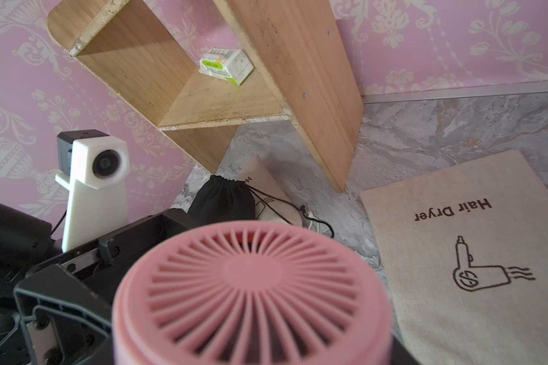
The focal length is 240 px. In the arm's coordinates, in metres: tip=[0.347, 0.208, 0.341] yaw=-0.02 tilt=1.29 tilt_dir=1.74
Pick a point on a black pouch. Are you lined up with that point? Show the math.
Black pouch: pixel (224, 201)
Going straight down, the gripper lands at: (248, 297)
Error right in the picture ≈ -0.176 m
Error up in the picture ≈ 0.224 m
Picture right, in the arm's axes = (cos(yaw), sin(yaw)) = (cos(-0.02), sin(-0.02)) = (1.000, -0.020)
Picture up, in the arm's axes = (-sin(yaw), cos(yaw)) = (0.020, 1.000)
Move = error right × picture right + error up × picture up = -0.176 × (1.000, -0.020) + 0.224 × (0.020, 1.000) = (-0.172, 0.228) m
Target = tip + move = (0.347, 0.208) + (-0.172, 0.228) = (0.175, 0.436) m
Distance to move = √((-0.172)² + 0.228²) = 0.286 m
Lined up (within 0.02 m)? 0.286 ≥ 0.02, so no
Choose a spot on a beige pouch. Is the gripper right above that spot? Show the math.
Beige pouch: pixel (482, 243)
Going straight down, the gripper lands at: (248, 297)
Error right in the picture ≈ 0.152 m
Error up in the picture ≈ 0.116 m
Picture right, in the arm's axes = (cos(yaw), sin(yaw)) = (cos(-0.02), sin(-0.02)) = (1.000, -0.020)
Picture up, in the arm's axes = (-sin(yaw), cos(yaw)) = (0.020, 1.000)
Move = error right × picture right + error up × picture up = 0.152 × (1.000, -0.020) + 0.116 × (0.020, 1.000) = (0.154, 0.113) m
Target = tip + move = (0.347, 0.208) + (0.154, 0.113) = (0.501, 0.321) m
Distance to move = √(0.154² + 0.113²) = 0.191 m
Lined up (within 0.02 m)? 0.191 ≥ 0.02, so no
